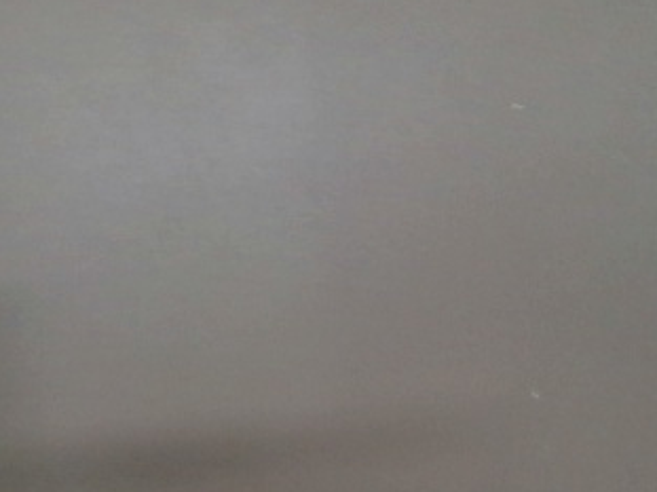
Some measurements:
Tell me the distance from the viewpoint to the spot at 176,452.
a) 537 millimetres
b) 285 millimetres
=> a
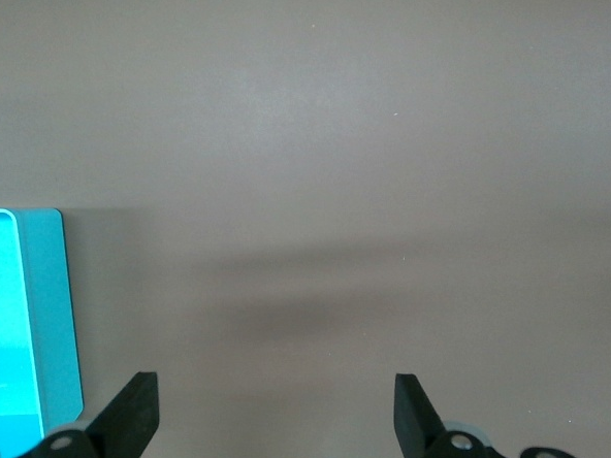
Tell me the distance from the viewpoint to the spot at 525,103.
a) 523 millimetres
b) 345 millimetres
c) 1201 millimetres
d) 793 millimetres
=> a
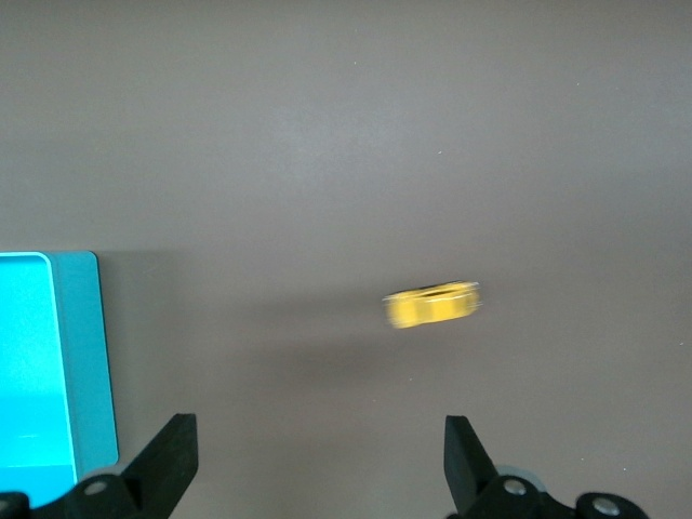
Tell me the distance from the viewpoint to the spot at 569,67.
a) 255 millimetres
b) 520 millimetres
c) 1060 millimetres
d) 2160 millimetres
=> b
